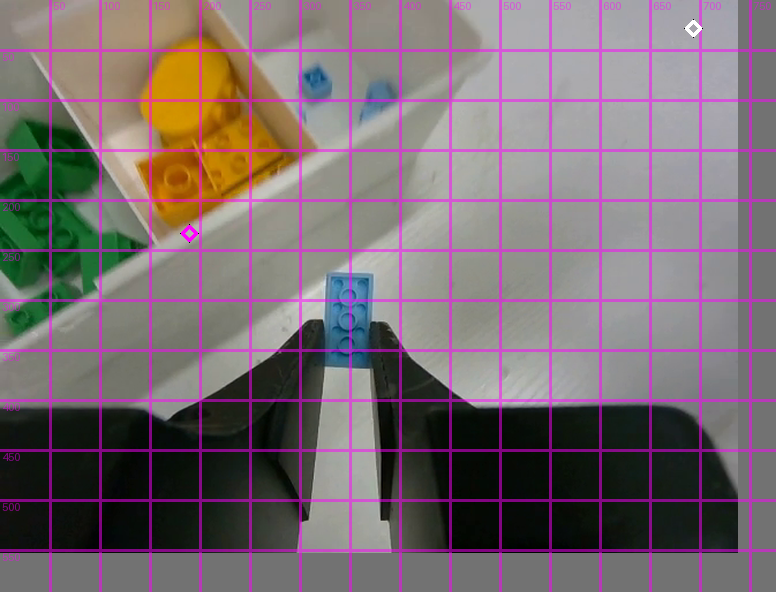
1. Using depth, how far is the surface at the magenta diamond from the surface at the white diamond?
403 millimeters
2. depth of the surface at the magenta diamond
171 millimeters
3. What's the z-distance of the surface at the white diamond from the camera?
345 millimeters
